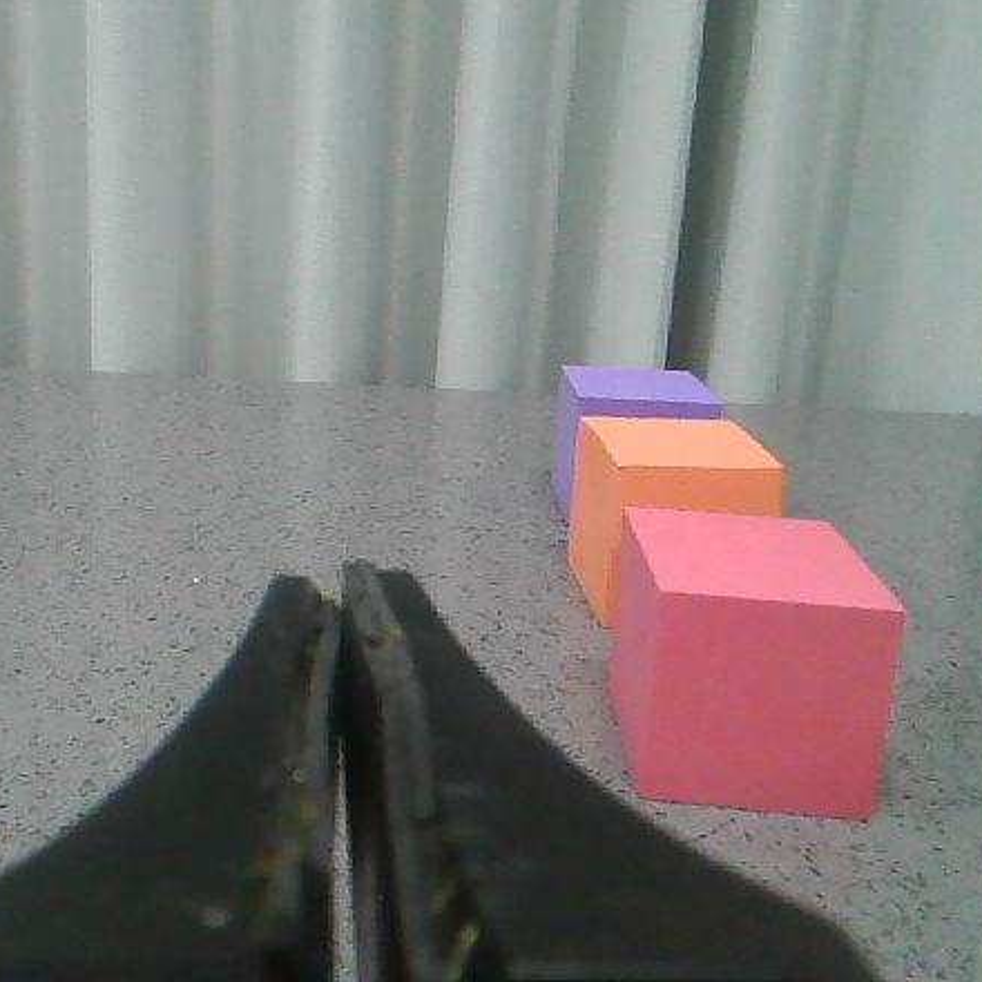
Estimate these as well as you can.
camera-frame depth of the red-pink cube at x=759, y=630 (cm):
27.5
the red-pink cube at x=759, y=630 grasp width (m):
0.073
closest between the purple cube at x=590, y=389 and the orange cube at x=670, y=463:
orange cube
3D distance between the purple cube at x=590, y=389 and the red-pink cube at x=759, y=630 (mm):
208
